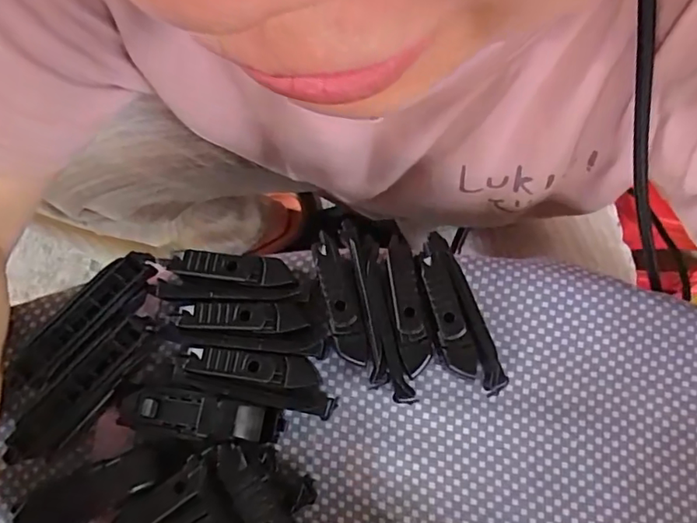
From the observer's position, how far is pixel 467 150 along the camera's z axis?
0.278m

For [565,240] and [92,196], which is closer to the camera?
[565,240]

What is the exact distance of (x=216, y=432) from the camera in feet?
0.788

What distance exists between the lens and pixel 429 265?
0.257 meters

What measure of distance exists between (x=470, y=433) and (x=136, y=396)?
0.156 m

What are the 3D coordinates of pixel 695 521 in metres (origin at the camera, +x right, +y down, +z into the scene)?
(0.159, 0.119, 0.237)

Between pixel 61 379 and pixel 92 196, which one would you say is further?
pixel 92 196

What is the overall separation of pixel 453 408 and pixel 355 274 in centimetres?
8.0

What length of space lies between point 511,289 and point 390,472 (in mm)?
107

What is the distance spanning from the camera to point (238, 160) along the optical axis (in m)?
0.480

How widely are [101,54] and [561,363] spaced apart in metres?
0.264

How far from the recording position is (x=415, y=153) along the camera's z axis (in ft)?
0.998

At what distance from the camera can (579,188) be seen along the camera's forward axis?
0.972 feet

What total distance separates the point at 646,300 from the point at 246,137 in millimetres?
259

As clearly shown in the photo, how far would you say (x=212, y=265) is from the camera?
0.262 meters

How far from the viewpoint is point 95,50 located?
25.8 centimetres

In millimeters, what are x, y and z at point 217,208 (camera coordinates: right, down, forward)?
(-143, -59, 604)

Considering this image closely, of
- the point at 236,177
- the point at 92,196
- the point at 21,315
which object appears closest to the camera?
the point at 21,315

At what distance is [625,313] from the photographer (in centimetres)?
26.2

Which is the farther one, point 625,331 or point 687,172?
point 625,331

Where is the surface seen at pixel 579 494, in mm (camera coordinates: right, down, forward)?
(107, 108, 243)

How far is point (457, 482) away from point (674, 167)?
16.6 centimetres

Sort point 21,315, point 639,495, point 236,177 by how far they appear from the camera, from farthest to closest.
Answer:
1. point 236,177
2. point 21,315
3. point 639,495
